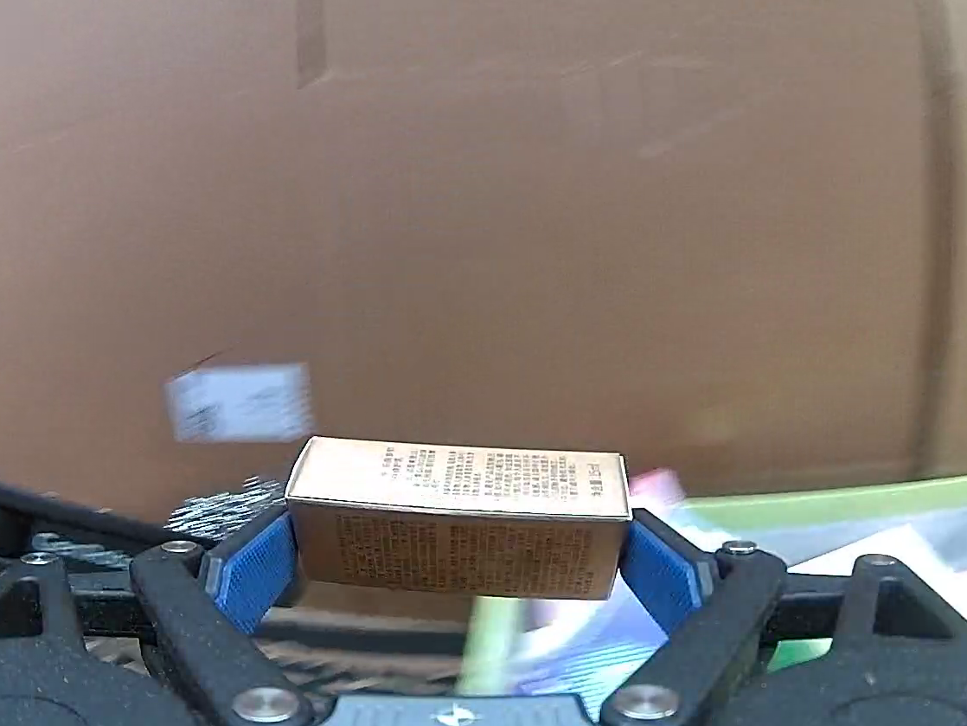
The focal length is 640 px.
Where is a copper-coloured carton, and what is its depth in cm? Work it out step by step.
Location: (459, 529)
Endpoints: (290, 510), (627, 529)
Apparent span = √((627 − 290)² + (529 − 510)²) = 338 px
True span ≈ 6.5 cm
Distance = focal length × true span / apparent span = 640 × 6.5 / 338 = 12.3 cm
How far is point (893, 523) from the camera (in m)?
0.272
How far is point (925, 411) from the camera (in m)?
0.295
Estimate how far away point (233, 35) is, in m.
0.304
